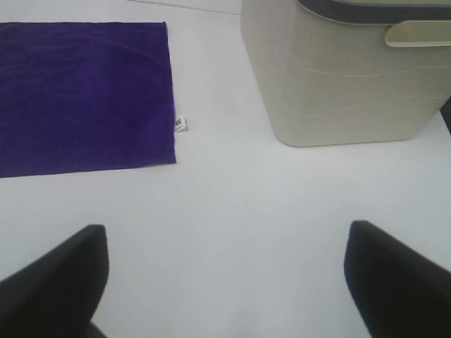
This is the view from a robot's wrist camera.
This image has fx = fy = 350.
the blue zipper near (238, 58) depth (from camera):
blue zipper not found
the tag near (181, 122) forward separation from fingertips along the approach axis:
362 millimetres
